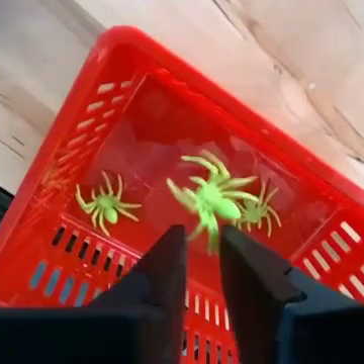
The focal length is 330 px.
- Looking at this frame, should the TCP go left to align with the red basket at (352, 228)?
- No
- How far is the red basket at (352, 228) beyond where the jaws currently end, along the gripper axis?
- 5.0 centimetres
